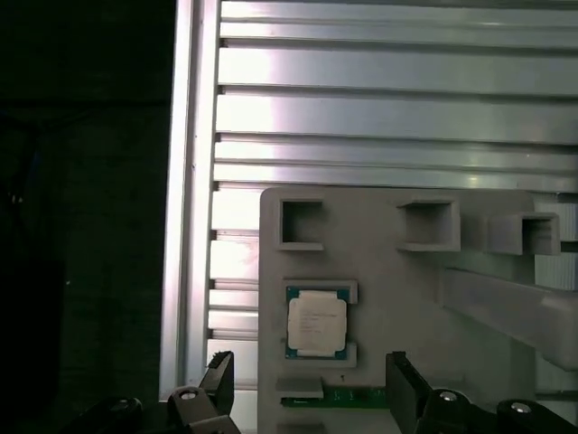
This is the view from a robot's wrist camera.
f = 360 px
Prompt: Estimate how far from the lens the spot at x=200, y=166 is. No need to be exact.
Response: 12 inches

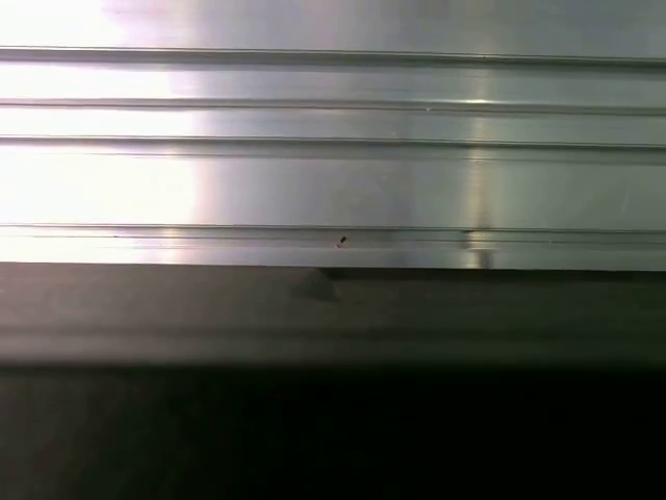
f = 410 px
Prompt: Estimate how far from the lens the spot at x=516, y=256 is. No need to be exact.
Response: 9 inches

